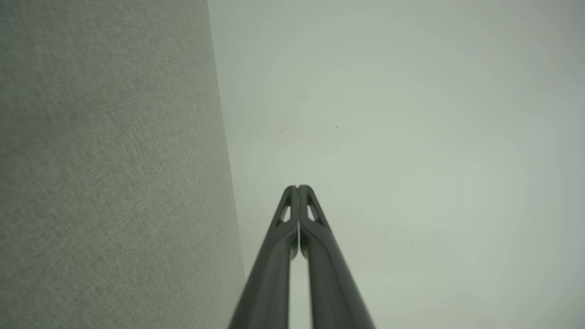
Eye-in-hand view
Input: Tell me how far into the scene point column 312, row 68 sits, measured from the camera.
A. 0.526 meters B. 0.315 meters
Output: A. 0.526 meters
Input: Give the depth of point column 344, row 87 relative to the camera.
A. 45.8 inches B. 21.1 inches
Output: B. 21.1 inches
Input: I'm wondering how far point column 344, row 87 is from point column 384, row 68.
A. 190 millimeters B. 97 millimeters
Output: B. 97 millimeters
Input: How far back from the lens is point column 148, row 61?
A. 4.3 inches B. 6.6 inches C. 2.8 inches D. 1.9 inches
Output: B. 6.6 inches
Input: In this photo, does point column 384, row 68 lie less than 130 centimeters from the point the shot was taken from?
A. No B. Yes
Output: B. Yes
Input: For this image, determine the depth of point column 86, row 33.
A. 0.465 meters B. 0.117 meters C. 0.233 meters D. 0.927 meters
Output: B. 0.117 meters
